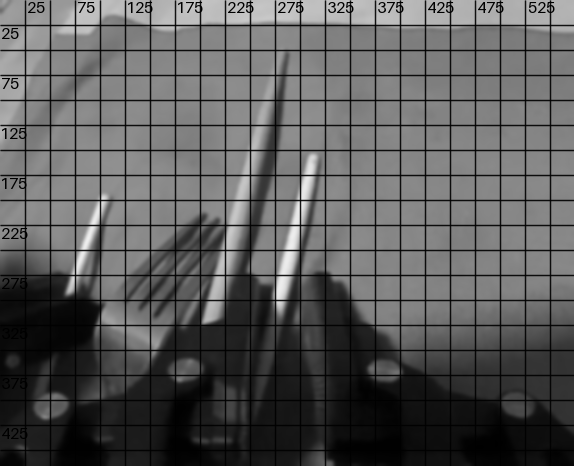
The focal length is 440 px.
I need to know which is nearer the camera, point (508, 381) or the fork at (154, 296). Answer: Point (508, 381).
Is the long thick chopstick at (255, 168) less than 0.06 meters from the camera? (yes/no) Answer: No.
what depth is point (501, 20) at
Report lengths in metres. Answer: ~0.137 meters.
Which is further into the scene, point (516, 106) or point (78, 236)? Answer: Point (78, 236).
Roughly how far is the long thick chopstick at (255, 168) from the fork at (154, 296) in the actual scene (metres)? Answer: ~0.054 meters.
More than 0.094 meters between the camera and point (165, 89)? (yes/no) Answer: Yes.
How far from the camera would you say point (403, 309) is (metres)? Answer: ~0.114 meters.
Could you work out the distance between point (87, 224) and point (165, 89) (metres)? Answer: ~0.069 meters.
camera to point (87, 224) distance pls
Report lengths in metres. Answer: ~0.163 meters.
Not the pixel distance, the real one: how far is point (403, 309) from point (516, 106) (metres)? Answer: ~0.075 meters.
